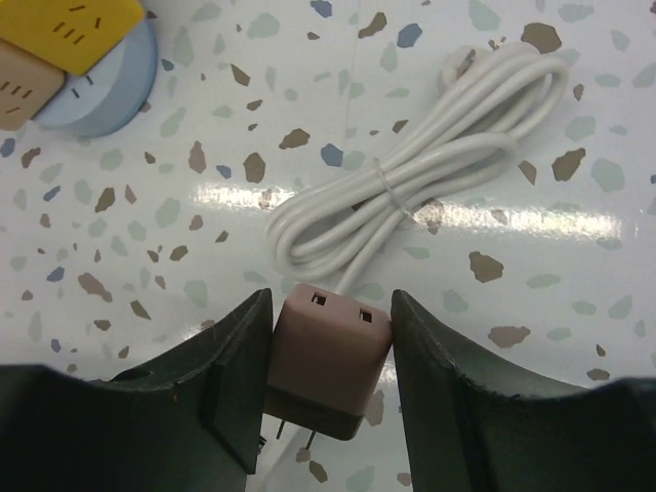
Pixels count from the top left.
On a centred gripper, which side is a bumper pad against the light-blue plug least needed, left or right? right
If the light-blue plug were pushed a little toward the right edge of the frame, would it get farther from the centre? no
After mirroring the image top-to-bottom, is the yellow cube at [69, 33] on the right or left side? left
